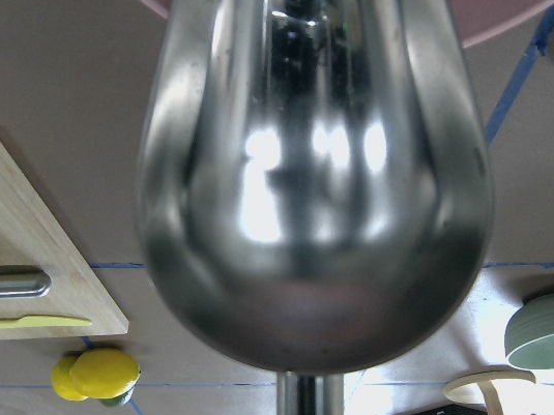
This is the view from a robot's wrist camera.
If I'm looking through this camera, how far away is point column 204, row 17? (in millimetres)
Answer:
The depth is 101 millimetres.
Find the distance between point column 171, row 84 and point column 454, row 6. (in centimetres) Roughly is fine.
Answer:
About 13 centimetres.
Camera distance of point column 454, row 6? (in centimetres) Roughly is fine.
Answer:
Maybe 18 centimetres.
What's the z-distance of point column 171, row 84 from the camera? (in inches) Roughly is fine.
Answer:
4 inches.
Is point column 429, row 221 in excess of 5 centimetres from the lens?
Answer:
yes
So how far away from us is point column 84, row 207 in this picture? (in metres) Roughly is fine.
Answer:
Maybe 0.41 metres.
